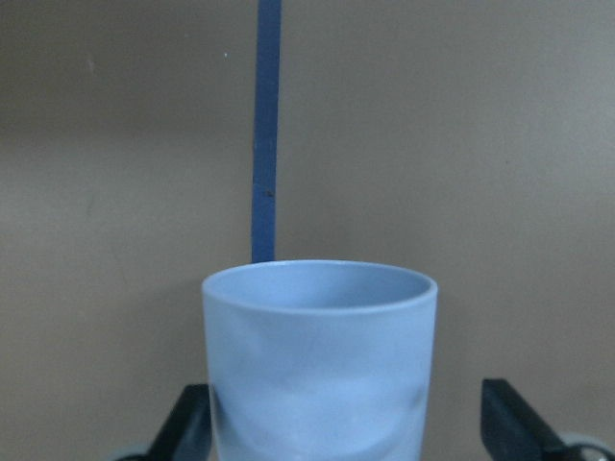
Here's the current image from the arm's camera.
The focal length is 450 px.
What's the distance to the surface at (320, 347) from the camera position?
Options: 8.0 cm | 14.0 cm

14.0 cm

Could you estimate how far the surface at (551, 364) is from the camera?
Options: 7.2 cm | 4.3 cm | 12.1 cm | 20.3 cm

20.3 cm

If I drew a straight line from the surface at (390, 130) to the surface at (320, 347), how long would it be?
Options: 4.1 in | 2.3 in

4.1 in

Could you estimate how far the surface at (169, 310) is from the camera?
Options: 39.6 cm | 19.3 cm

19.3 cm

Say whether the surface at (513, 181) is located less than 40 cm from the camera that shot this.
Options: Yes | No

Yes

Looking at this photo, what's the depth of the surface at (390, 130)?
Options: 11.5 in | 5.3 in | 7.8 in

7.8 in

